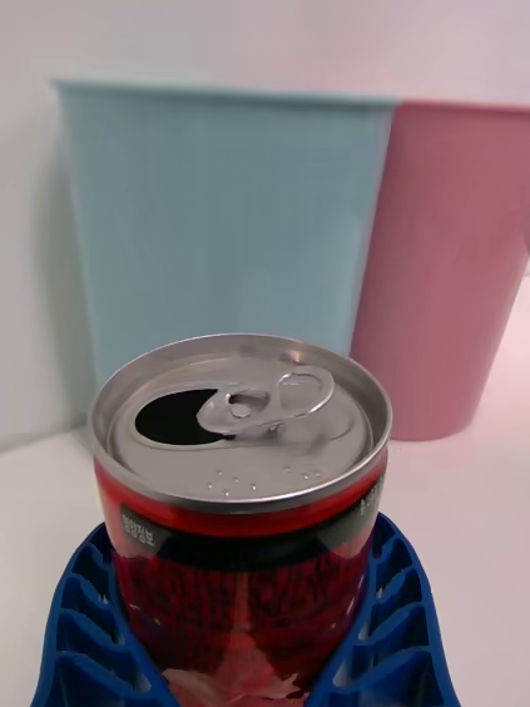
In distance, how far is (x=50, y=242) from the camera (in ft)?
0.953

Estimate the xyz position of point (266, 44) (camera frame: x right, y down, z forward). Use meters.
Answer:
(0.001, -0.203, 0.323)

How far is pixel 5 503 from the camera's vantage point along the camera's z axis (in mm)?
284

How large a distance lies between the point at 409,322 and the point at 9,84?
0.264m

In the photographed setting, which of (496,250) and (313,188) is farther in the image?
(496,250)

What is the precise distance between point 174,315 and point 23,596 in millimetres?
156

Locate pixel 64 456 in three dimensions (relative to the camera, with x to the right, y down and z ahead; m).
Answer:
(-0.134, 0.069, 0.323)

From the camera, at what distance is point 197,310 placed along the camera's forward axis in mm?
212

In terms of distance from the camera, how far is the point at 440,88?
1.454 ft

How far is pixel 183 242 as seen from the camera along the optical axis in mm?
198

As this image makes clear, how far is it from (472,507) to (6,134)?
0.342m

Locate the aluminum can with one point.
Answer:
[239, 515]

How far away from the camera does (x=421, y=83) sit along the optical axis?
42.5 centimetres

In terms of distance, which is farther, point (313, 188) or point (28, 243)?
point (28, 243)

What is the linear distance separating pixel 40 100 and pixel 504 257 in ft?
0.926

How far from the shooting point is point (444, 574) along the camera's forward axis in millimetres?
259

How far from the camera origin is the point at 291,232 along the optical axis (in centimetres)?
20.1

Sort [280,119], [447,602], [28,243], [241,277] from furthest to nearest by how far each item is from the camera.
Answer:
[28,243]
[447,602]
[241,277]
[280,119]
